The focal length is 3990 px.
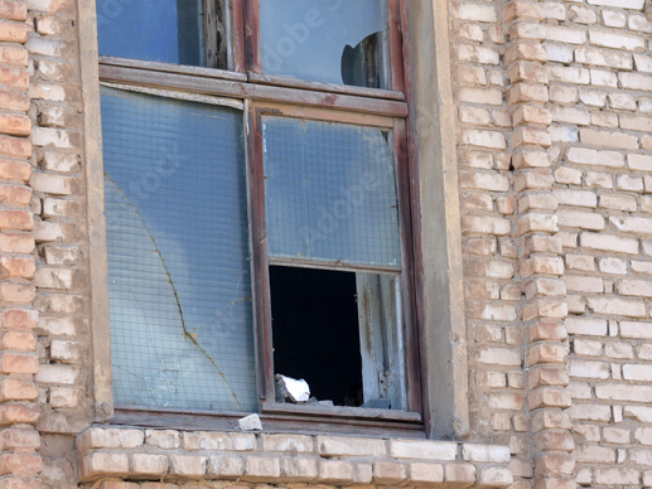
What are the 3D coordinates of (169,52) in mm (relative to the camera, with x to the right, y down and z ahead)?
(-539, -663, 13721)

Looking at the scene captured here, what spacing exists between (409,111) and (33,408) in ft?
8.76

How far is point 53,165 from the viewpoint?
12645 mm

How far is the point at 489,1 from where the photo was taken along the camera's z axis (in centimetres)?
1432

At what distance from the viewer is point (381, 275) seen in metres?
13.9

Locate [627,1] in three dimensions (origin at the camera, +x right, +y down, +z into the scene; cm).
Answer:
(111, -89, 1467)

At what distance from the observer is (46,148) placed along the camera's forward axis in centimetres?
1266

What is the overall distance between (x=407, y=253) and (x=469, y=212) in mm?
286

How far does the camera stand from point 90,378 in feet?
40.6

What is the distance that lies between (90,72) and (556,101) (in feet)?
6.74

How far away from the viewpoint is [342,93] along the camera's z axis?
14017 millimetres

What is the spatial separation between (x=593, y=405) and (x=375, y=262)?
90 cm

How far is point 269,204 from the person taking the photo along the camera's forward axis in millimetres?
13631

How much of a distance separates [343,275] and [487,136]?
73 centimetres

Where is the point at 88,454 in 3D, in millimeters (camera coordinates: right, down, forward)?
(-712, 631, 11960)

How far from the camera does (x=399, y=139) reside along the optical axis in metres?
14.1

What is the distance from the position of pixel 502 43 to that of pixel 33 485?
10.6 ft

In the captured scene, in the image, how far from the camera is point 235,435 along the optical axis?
40.6ft
